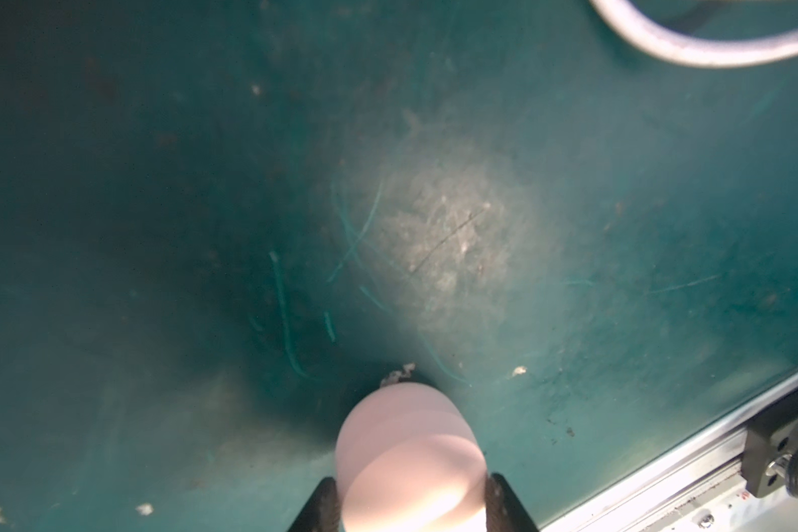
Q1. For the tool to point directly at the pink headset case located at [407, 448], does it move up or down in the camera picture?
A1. up

